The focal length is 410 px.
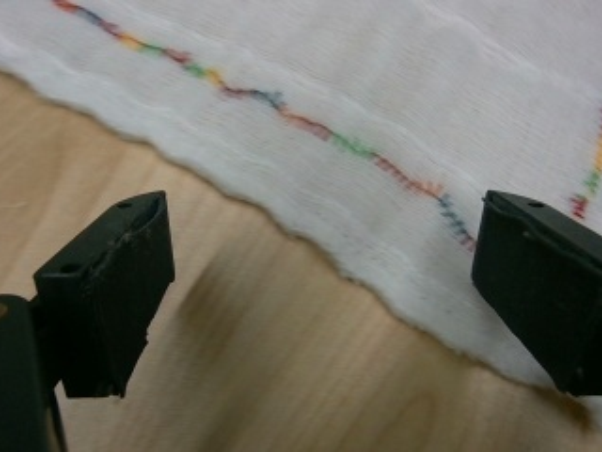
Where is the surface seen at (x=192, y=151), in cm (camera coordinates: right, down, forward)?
(-3.3, -2.3, 12.6)

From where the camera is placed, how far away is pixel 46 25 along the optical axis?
0.15 m

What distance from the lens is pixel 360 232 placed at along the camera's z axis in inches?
4.54

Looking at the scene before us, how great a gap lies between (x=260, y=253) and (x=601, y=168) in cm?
10.5

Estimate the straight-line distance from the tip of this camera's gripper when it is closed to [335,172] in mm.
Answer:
21

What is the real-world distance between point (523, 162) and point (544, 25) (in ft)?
0.19

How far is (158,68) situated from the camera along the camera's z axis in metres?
0.14

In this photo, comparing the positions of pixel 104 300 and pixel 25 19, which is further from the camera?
pixel 25 19

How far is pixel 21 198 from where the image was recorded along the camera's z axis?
0.12 metres

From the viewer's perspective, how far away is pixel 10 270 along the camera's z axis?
112 mm

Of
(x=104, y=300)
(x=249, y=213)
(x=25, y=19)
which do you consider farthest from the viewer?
(x=25, y=19)

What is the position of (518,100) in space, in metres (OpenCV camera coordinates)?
(0.070, -0.040, 0.132)

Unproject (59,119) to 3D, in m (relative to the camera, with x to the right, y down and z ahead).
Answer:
(-0.078, -0.035, 0.131)

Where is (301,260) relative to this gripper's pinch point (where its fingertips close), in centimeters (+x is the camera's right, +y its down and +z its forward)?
(-0.8, 0.8, 0.1)

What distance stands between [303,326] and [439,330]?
3.5 centimetres

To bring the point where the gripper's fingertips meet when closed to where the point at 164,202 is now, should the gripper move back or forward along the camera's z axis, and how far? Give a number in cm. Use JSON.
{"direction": "back", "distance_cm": 2.1}

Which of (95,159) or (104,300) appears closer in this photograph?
(104,300)

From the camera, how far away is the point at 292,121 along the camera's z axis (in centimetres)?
13.0

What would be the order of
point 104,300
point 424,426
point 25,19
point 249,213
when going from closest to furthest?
1. point 104,300
2. point 424,426
3. point 249,213
4. point 25,19

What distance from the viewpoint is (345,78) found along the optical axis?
136 millimetres

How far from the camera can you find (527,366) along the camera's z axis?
4.02 inches

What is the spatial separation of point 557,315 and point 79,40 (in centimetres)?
16.5

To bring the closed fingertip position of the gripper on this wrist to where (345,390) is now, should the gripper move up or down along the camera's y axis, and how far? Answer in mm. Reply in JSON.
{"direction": "down", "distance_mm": 38}

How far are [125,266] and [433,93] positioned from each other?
0.11m

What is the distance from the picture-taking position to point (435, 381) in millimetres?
101
